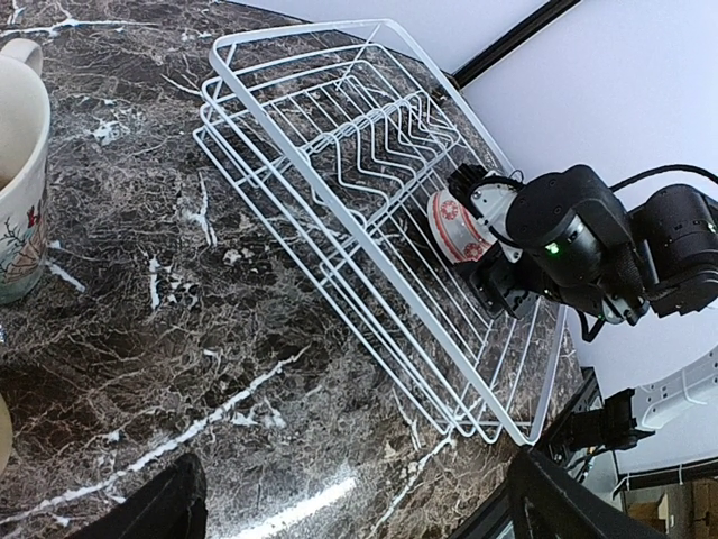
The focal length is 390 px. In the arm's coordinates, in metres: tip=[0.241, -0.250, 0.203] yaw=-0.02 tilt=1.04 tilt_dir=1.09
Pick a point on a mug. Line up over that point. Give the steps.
Mug: pixel (24, 174)
Where the gripper would land: (187, 451)
Offset right in the image ≈ -0.118 m
Offset up in the image ≈ 0.090 m
Image right, in the arm's axes = (cos(yaw), sin(yaw)) = (cos(-0.02), sin(-0.02)) = (1.000, -0.020)
Image up, in the arm's axes = (-sin(yaw), cos(yaw)) = (0.020, 1.000)
Move = offset right × image right + offset up × image up = -0.118 × (1.000, -0.020) + 0.090 × (0.020, 1.000) = (-0.116, 0.092) m
New position = tip + move = (0.241, -0.250) + (-0.116, 0.092) = (0.125, -0.158) m
Length of the move = √((-0.116)² + 0.092²) = 0.148 m
Lined up already (within 0.02 m)? 0.148 ≥ 0.02, so no
